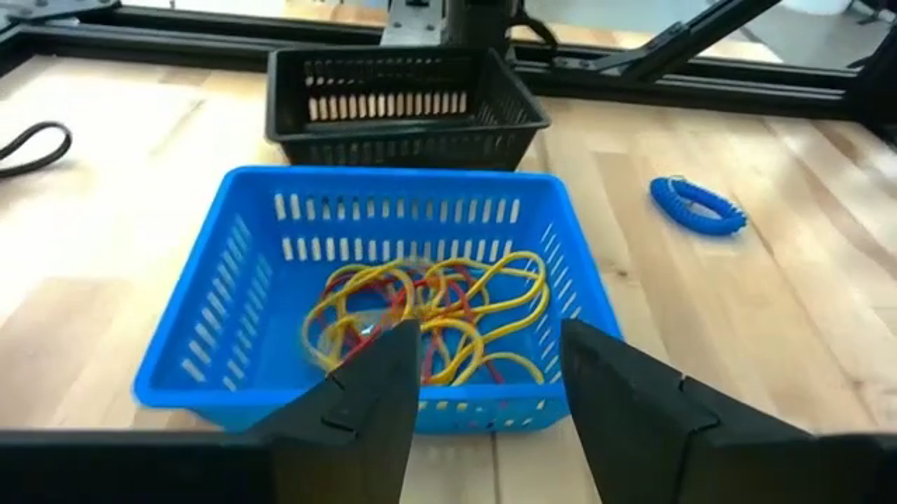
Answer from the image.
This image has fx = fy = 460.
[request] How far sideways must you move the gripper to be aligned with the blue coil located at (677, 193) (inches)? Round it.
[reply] 6 in right.
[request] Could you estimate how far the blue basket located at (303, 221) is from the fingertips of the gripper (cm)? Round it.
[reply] About 14 cm from the blue basket located at (303, 221).
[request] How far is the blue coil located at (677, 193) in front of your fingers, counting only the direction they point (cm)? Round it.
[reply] About 21 cm, forward only.
